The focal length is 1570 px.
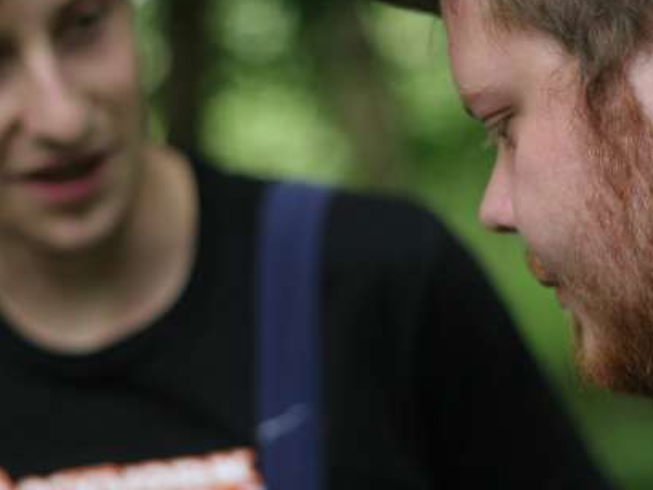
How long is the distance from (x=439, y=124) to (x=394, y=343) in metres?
7.23

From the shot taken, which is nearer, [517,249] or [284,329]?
[284,329]

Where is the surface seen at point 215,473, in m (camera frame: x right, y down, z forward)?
(-0.17, 0.35, 2.45)

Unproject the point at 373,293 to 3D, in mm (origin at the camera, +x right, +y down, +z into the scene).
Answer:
(75, 77, 2492)

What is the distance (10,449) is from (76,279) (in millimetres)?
307

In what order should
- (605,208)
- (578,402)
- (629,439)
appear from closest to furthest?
1. (605,208)
2. (629,439)
3. (578,402)

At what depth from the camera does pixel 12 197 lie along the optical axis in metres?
2.61

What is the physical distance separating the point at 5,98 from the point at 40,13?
0.50 feet

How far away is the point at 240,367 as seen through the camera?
2500 mm

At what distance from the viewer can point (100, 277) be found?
2.65 meters

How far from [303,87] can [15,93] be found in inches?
239

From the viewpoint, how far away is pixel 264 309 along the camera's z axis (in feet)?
8.24

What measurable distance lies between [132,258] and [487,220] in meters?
0.99

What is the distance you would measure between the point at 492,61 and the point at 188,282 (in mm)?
1003

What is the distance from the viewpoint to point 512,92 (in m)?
1.69

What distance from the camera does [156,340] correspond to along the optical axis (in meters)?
2.55

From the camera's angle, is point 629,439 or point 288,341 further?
point 629,439

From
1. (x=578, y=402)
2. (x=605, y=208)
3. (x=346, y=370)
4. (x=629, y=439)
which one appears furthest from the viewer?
(x=578, y=402)

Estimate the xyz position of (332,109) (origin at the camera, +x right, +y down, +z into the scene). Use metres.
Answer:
(0.04, -0.84, 9.81)

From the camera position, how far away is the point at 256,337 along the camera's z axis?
2.51 meters

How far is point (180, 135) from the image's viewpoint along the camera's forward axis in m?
5.19

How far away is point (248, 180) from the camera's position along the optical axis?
2.67 metres

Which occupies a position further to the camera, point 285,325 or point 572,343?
point 285,325
